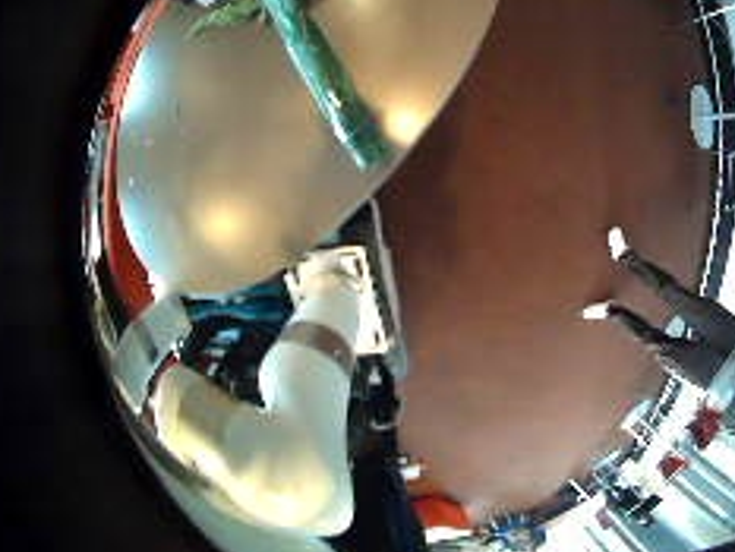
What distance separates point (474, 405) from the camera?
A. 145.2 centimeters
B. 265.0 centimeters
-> A. 145.2 centimeters
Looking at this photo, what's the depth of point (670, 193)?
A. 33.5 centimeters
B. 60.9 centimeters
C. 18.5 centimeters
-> B. 60.9 centimeters
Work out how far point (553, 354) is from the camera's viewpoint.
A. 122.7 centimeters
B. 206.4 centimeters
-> A. 122.7 centimeters
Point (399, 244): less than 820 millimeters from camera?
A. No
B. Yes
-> A. No
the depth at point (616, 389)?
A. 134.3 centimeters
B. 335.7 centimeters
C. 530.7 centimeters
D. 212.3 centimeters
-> A. 134.3 centimeters
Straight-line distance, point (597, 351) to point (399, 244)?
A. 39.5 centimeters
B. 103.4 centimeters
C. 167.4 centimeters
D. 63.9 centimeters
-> C. 167.4 centimeters
